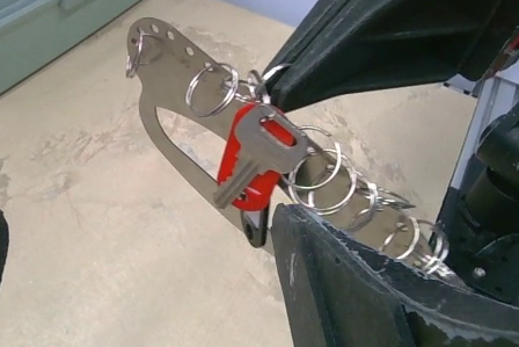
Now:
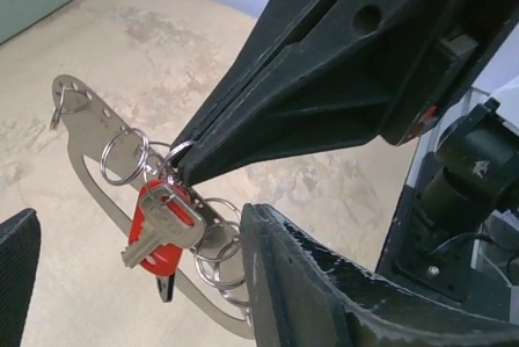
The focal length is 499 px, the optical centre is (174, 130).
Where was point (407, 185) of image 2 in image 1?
[451, 186]
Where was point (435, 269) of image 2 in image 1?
[480, 271]
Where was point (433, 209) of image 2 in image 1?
[478, 210]
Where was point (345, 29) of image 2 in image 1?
moved
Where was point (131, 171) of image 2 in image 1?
moved
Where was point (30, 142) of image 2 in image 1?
[78, 153]
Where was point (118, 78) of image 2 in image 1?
hidden
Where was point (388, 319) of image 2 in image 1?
on the gripper
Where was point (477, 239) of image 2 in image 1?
out of view
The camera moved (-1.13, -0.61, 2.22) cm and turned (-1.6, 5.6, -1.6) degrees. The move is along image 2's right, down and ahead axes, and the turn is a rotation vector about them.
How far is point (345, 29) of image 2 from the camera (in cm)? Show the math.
Same point in image 1: it moved, so can't triangulate
Depth ≈ 14.8 cm
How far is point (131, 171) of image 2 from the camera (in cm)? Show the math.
Same point in image 1: it moved, so can't triangulate
Depth ≈ 19.0 cm
